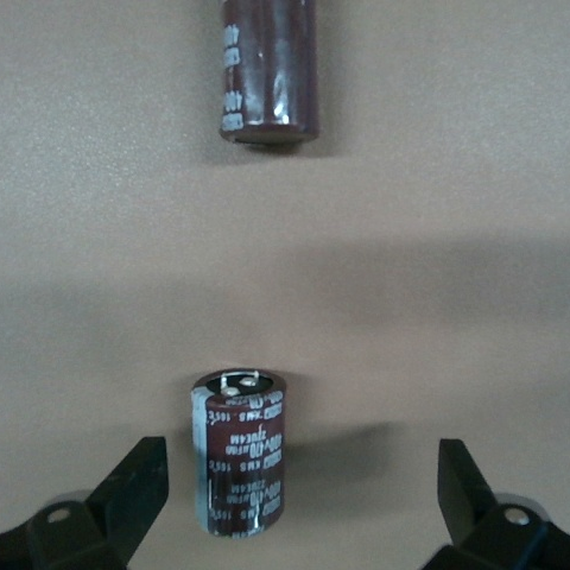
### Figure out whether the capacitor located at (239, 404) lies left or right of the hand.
left

